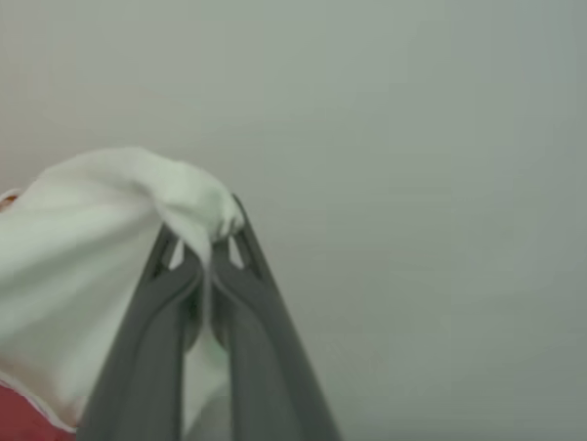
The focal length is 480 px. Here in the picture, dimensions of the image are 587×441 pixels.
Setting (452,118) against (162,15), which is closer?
(162,15)

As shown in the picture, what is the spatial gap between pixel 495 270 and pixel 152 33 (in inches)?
9.77

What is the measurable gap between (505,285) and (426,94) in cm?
15.0

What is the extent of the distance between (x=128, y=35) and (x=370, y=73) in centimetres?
11.8

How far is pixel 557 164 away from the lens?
280 millimetres

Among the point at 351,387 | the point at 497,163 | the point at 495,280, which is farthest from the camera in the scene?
the point at 351,387

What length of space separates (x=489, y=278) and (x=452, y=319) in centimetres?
4.1

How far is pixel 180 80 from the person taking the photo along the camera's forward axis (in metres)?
0.226

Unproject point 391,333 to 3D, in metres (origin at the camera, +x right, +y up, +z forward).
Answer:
(0.065, -0.077, 0.355)

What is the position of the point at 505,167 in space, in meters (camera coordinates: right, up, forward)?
(0.111, 0.029, 0.278)

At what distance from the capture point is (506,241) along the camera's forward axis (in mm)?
310

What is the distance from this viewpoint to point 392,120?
0.830 ft

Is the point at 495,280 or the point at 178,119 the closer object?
the point at 178,119

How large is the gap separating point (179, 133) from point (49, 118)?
7.0cm

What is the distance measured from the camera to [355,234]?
0.297m

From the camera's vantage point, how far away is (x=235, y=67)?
0.741 ft

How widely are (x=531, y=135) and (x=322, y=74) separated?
115mm

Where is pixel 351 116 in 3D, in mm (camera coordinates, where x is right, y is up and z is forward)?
(29, 53, 249)

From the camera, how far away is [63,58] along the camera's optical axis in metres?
0.212

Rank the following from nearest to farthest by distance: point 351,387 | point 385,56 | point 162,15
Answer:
point 162,15, point 385,56, point 351,387

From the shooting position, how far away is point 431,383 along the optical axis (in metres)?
0.393

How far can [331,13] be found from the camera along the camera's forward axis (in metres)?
0.216
